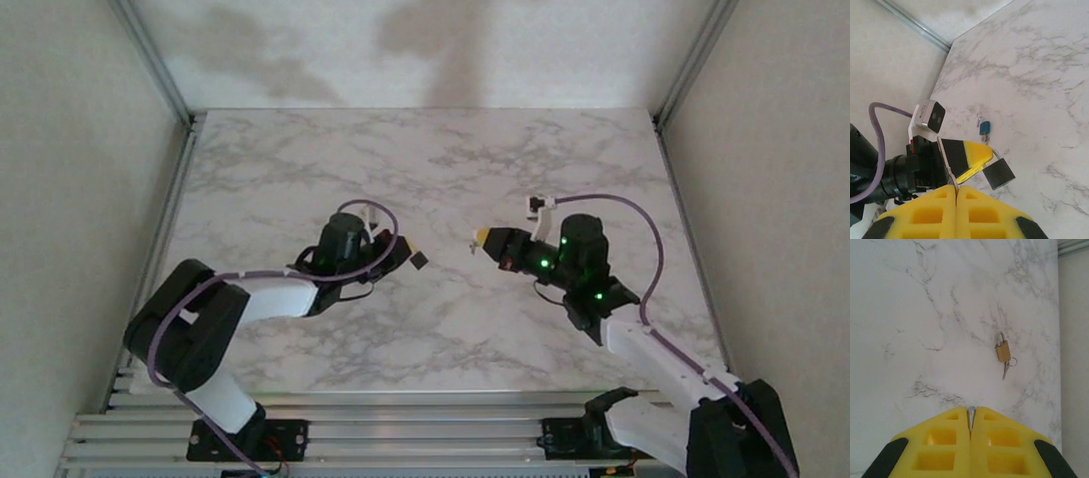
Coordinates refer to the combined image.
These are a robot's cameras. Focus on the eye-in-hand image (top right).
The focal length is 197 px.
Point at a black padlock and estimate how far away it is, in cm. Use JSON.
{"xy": [998, 173], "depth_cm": 23.9}
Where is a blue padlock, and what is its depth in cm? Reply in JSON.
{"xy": [985, 128], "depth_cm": 40.1}
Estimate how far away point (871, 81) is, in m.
0.72
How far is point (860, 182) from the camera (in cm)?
25.6
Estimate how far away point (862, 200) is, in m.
0.27
